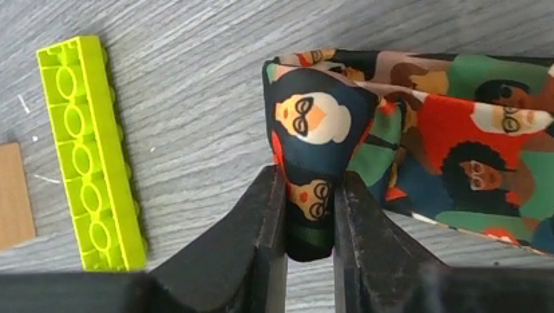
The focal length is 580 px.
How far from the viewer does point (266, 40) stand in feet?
0.613

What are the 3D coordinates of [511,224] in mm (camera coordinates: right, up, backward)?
(56, -16, -135)

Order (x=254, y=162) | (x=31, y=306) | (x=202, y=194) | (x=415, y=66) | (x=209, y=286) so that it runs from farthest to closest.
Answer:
(x=202, y=194) → (x=254, y=162) → (x=415, y=66) → (x=209, y=286) → (x=31, y=306)

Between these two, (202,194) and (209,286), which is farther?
(202,194)

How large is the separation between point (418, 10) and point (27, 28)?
19.7 cm

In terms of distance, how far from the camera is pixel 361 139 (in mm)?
133

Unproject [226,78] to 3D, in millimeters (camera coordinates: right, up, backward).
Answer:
(-17, 27, -202)

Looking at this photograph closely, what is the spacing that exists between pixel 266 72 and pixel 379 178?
4.0cm

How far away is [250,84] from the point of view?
19.5cm

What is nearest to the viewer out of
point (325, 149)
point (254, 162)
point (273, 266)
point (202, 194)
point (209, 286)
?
point (209, 286)

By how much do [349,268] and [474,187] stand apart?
0.066 meters

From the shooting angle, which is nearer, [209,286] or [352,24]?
[209,286]

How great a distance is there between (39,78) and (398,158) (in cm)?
19.3

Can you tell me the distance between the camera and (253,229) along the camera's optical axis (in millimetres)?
104

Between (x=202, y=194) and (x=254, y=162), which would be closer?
(x=254, y=162)

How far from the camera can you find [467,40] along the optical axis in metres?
0.146

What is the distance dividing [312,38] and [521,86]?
0.218 feet

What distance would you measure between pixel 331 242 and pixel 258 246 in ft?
0.129

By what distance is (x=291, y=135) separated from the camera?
12.7 centimetres

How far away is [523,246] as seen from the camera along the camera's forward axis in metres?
0.135

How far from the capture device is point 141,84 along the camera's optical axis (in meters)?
0.231

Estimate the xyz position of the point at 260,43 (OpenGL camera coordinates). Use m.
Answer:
(-0.005, 0.037, -0.189)

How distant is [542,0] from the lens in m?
0.132
